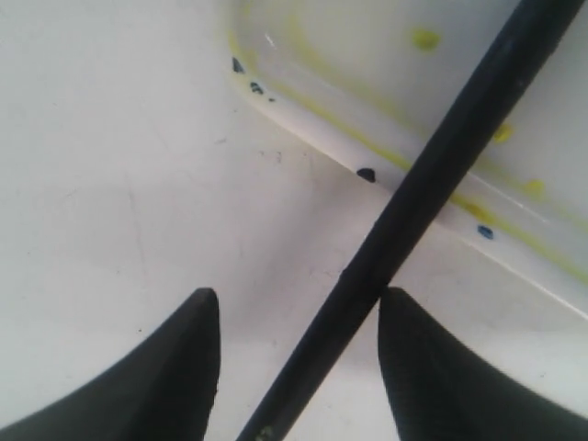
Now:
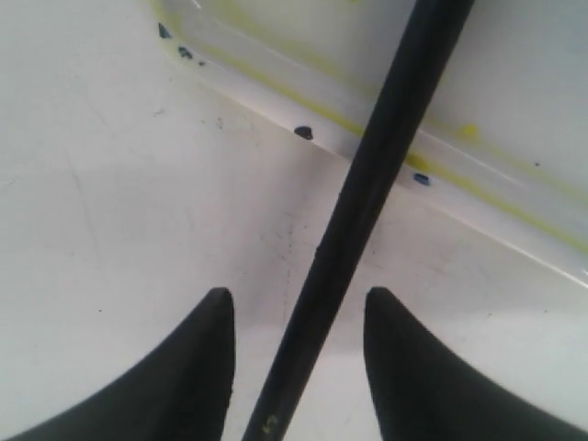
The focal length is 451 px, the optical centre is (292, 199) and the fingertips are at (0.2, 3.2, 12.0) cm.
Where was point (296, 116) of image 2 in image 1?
[360, 158]
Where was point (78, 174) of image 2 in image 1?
[134, 190]
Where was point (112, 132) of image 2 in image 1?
[172, 156]
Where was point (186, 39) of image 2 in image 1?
[259, 75]
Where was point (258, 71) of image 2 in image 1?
[326, 111]
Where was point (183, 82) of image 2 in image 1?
[247, 114]
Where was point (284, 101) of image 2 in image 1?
[349, 142]
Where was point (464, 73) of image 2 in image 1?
[534, 128]
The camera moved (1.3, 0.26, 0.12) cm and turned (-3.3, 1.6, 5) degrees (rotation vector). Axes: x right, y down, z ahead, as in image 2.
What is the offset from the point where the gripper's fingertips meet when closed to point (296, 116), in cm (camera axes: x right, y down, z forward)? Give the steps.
Same point in image 1: (360, 158)
Lens distortion: small
With the camera's turn undone = (360, 158) rotated by (3.3, -1.6, -5) degrees = (343, 127)
Parallax in x = 343 - 296 = 47 px
Pixels from centre = 343 - 292 = 51 px
Depth = (focal length × move right - pixels from centre × move ahead) / parallax = (451 × 1.3 - 51 × 0.12) / 47 = (586.3 - 6.12) / 47 = 580.18 / 47 = 12.3 cm
Right of the camera = (x - centre x) × depth / focal length = (296 - 292) × 12.3 / 451 = 0.1 cm
Down from the camera = (y - centre y) × depth / focal length = (116 - 199) × 12.3 / 451 = -2.3 cm
Offset = (right, down, depth) - fingertips = (0.1, -2.3, 12.3) - (0.2, 3.2, 12.0) = (-0.1, -5.5, 0.3) cm
Between the fingers? no
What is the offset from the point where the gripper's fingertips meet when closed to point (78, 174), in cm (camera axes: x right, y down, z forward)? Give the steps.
Same point in image 1: (134, 190)
Lens distortion: small
With the camera's turn undone = (134, 190) rotated by (3.3, -1.6, -5) degrees = (118, 178)
Parallax in x = 118 - 78 = 40 px
Pixels from centre = 118 - 292 = -174 px
Depth = (focal length × move right - pixels from centre × move ahead) / parallax = (451 × 1.3 - (-174) × 0.12) / 40 = (586.3 - (-20.88)) / 40 = 607.18 / 40 = 15.2 cm
Right of the camera = (x - centre x) × depth / focal length = (78 - 292) × 15.2 / 451 = -7.2 cm
Down from the camera = (y - centre y) × depth / focal length = (174 - 199) × 15.2 / 451 = -0.8 cm
Offset = (right, down, depth) - fingertips = (-7.2, -0.8, 15.2) - (0.2, 3.2, 12.0) = (-7.4, -4.0, 3.2) cm
Between the fingers? no
